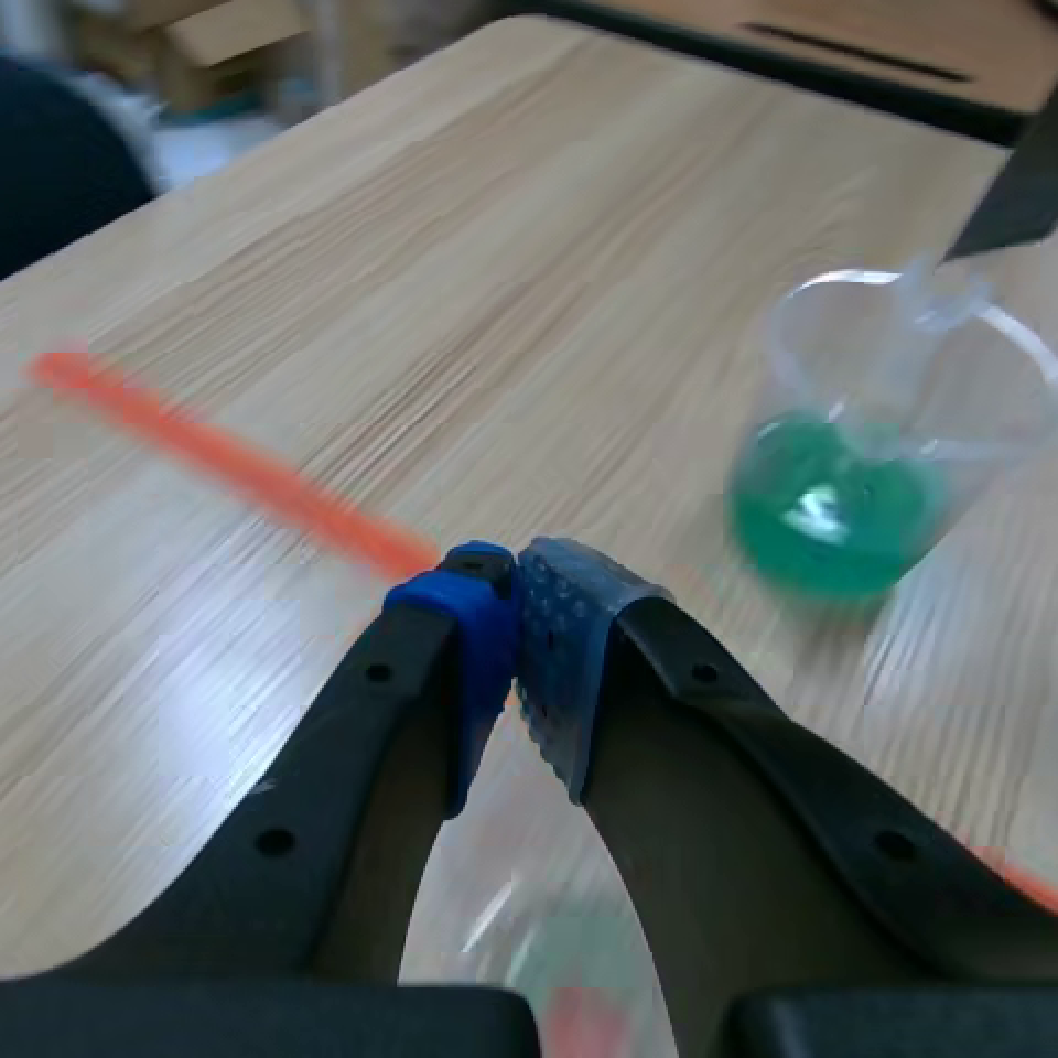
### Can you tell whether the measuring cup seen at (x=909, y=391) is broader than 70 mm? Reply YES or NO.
YES

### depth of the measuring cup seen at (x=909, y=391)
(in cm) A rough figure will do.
31

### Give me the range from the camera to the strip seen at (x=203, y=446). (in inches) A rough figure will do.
14

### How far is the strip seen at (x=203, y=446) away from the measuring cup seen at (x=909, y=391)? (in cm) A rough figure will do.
27

